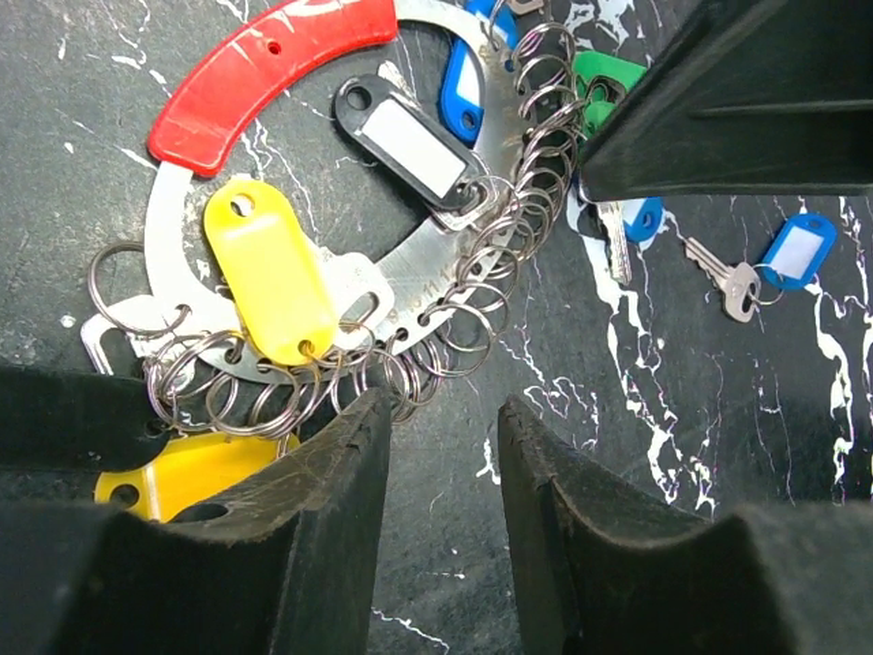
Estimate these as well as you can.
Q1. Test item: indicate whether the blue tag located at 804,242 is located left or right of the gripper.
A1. right

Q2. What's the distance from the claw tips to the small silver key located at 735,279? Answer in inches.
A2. 6.7 in

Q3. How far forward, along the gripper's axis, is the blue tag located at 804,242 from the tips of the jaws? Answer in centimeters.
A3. 12.4 cm

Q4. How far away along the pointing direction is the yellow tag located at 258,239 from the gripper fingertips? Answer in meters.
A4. 0.029 m

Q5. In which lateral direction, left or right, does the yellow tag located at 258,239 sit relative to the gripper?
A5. left

